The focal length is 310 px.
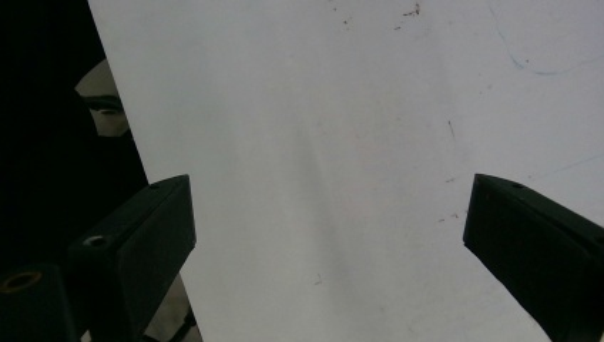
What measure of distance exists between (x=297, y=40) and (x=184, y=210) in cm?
19.1

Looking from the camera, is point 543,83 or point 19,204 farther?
point 19,204

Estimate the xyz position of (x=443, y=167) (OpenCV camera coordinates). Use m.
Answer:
(0.110, -0.002, 0.239)

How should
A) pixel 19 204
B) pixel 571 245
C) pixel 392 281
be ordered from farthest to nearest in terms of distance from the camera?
pixel 19 204, pixel 392 281, pixel 571 245

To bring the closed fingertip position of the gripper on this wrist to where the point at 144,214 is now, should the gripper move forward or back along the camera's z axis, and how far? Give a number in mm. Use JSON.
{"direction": "back", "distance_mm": 40}

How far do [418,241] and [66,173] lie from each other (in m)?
0.39

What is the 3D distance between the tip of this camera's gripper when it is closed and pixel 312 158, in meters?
0.13

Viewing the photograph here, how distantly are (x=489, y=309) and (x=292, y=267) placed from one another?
0.510ft

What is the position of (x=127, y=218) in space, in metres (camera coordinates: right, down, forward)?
(-0.040, 0.011, 0.070)

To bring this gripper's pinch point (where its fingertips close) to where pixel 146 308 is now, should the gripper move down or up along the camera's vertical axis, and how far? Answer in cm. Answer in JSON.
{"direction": "down", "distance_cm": 2.5}

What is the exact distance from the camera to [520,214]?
75 mm

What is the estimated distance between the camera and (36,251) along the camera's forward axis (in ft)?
1.12

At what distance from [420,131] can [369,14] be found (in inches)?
3.92

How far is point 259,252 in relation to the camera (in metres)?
0.24

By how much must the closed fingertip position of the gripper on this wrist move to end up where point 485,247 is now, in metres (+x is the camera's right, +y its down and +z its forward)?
(0.044, 0.015, -0.024)

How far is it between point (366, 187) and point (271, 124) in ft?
0.29

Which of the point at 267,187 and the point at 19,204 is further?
the point at 19,204

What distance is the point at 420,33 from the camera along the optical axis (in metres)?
0.24

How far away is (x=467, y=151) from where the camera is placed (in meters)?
0.24

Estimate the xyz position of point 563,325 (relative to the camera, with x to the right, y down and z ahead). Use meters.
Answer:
(0.054, 0.032, 0.064)

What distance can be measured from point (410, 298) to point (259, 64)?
0.707ft

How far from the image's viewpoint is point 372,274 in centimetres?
23.8

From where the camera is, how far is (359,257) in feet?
0.78

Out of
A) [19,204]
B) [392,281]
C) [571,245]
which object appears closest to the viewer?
[571,245]

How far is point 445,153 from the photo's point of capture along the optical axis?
0.24m

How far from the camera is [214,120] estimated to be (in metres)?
0.24
